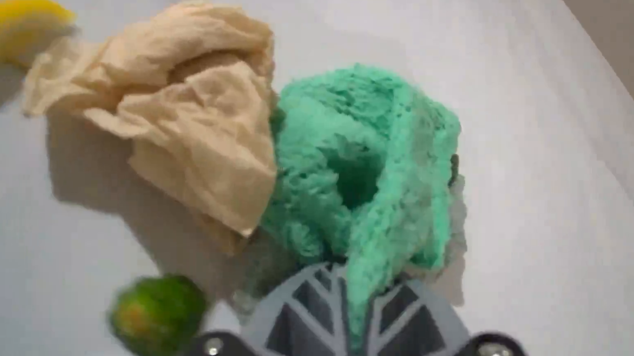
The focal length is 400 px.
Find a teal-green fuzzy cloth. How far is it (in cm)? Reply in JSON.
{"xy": [353, 162], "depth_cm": 10.7}
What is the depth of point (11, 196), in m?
0.08
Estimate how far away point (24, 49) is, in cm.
9.3
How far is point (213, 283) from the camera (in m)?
0.10
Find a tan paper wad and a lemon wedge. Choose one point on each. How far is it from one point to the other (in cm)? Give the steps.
Tan paper wad: at (171, 106), depth: about 8.6 cm
Lemon wedge: at (1, 28), depth: about 8.5 cm
Difference in the image plane: about 5.3 cm
Depth difference = 8.6 - 8.5 = 0.1 cm
Straight-line distance = sqrt(difference in the image plane^2 + depth difference^2) = sqrt(5.3^2 + 0.1^2) = 5.3 cm
